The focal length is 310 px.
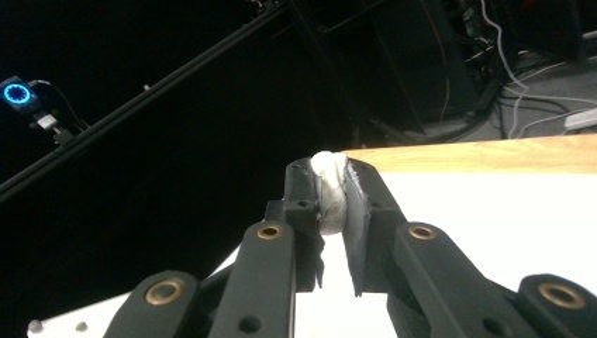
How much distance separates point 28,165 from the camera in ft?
3.191

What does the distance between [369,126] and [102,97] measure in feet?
3.818

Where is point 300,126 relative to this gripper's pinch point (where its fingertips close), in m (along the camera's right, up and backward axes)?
(0.007, 0.213, -1.317)

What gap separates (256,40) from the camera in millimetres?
1292

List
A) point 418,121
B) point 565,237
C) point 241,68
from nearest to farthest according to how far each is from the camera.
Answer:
1. point 565,237
2. point 241,68
3. point 418,121

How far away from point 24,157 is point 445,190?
1208 mm

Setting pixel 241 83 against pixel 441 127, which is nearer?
pixel 241 83

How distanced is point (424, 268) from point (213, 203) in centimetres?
122.8

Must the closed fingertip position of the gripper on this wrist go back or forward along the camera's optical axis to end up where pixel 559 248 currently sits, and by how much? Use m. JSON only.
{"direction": "forward", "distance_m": 0.150}

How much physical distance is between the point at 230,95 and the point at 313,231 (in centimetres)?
124.0

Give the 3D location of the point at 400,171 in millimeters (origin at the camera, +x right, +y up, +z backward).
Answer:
(175, -2, -517)

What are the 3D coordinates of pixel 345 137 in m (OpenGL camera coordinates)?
(0.247, 0.167, -1.559)

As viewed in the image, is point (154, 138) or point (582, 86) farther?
point (582, 86)

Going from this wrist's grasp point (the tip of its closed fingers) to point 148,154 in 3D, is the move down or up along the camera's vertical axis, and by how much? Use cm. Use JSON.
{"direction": "up", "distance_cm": 6.5}

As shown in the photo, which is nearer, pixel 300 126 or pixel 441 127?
pixel 300 126

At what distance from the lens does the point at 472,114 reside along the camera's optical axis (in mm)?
1508

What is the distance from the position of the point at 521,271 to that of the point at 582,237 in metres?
0.061

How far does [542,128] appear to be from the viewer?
4.056ft

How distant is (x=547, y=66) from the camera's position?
5.007 ft

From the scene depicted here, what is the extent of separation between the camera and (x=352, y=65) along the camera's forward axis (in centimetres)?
152.6

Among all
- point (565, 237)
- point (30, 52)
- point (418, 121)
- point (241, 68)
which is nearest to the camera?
point (565, 237)

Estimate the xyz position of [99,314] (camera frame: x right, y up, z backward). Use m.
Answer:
(-0.135, -0.099, -0.207)

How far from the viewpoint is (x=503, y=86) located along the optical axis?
156.2 centimetres

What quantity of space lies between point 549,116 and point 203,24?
1480 mm

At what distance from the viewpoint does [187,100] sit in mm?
1163

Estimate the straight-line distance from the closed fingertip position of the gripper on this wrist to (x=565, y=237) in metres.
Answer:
0.279

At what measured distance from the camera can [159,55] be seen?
1.149 meters
